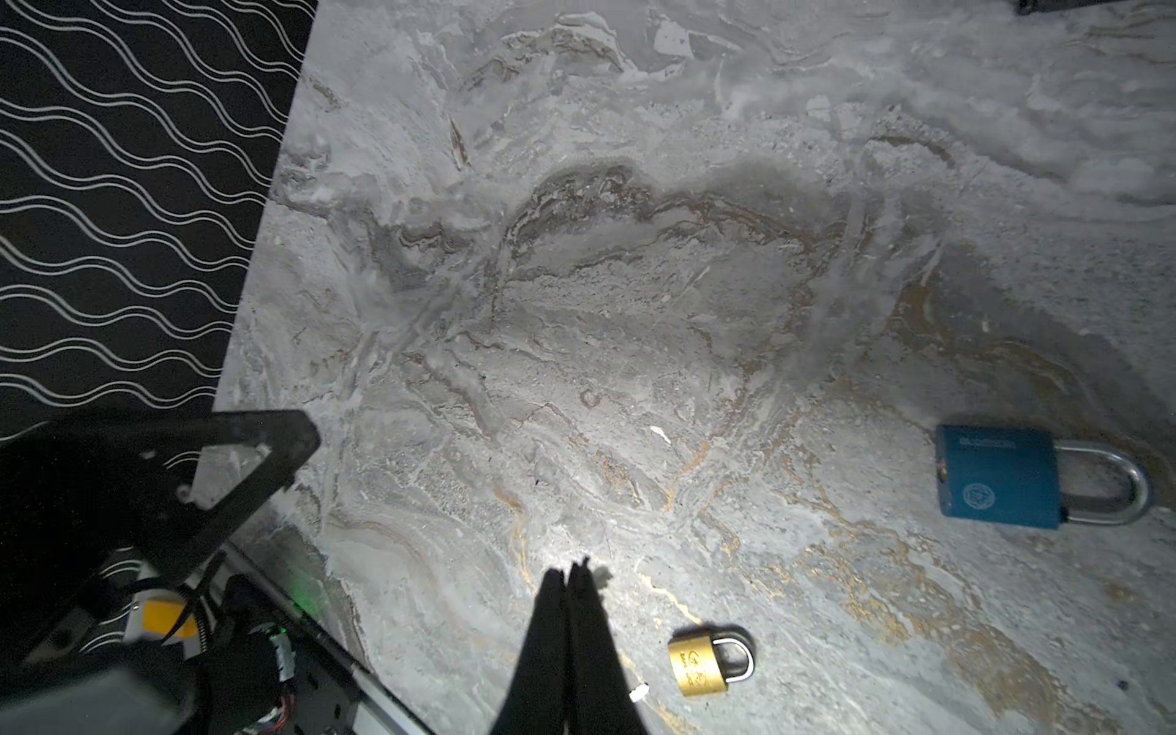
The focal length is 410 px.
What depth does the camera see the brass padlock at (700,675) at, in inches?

Around 8.4 in.

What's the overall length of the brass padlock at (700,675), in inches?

Around 1.6 in.

